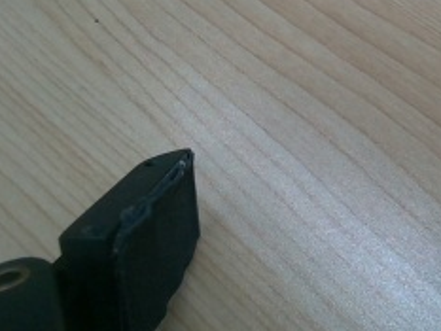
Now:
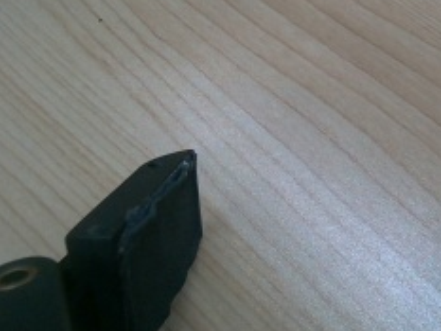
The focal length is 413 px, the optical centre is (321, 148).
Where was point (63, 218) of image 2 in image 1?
[60, 222]
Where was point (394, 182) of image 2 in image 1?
[395, 184]
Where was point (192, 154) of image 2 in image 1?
[189, 153]
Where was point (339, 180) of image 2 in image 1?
[339, 182]
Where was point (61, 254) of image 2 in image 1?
[55, 255]
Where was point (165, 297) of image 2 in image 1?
[165, 303]
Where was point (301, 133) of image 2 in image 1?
[301, 135]
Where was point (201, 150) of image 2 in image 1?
[199, 152]
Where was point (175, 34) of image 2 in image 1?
[172, 35]
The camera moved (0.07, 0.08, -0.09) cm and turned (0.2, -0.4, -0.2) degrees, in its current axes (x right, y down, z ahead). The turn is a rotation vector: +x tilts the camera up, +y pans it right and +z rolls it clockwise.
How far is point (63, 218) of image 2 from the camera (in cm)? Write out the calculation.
Same point in image 1: (60, 222)
Lens distortion: small
Corrected for the turn = (60, 222) rotated by (-0.2, 0.4, 0.2) degrees = (64, 222)
Disparity in y = 222 − 218 = 4 px, too small to triangulate
Depth ≈ 10.6 cm
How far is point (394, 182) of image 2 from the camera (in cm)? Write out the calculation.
Same point in image 1: (395, 184)
Lens distortion: small
Corrected for the turn = (395, 184) rotated by (-0.2, 0.4, 0.2) degrees = (398, 186)
Disparity in x = 398 − 394 = 4 px, too small to triangulate
Depth ≈ 11.0 cm
